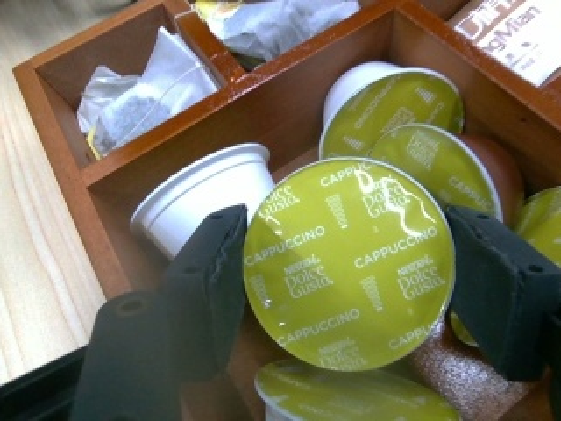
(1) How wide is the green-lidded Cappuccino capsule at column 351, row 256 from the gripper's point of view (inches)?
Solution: 1.9in
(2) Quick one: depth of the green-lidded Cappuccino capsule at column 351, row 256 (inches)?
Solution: The camera is 3.3in from the green-lidded Cappuccino capsule at column 351, row 256.
